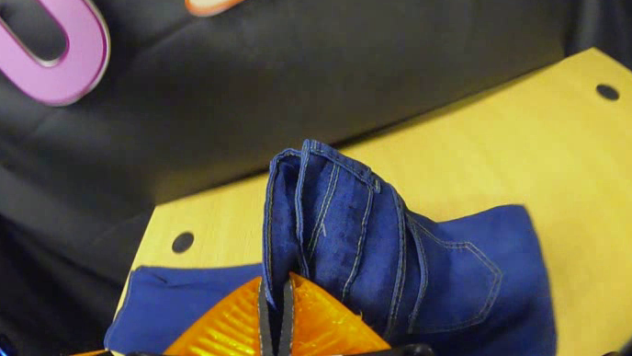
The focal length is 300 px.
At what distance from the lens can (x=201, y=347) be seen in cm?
7.7

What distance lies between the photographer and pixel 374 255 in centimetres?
13.7

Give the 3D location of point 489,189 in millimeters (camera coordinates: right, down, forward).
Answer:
(167, 17, 248)

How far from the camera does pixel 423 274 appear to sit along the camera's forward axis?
140 mm

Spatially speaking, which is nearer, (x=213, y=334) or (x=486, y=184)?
(x=213, y=334)

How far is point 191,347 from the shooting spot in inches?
2.98

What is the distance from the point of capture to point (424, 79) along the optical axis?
346 mm

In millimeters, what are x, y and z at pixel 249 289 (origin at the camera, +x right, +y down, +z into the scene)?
(-28, 57, 120)

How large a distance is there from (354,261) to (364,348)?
0.057 meters

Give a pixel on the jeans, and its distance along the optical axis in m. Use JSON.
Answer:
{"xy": [346, 226], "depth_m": 0.144}

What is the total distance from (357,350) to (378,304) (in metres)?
0.048

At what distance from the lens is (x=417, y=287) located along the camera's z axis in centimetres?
13.7

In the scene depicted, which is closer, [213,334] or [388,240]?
[213,334]

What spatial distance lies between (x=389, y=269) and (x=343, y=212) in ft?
0.130

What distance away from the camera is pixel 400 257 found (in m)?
0.136

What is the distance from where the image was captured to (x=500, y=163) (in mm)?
263

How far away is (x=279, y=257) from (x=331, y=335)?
5.2 centimetres
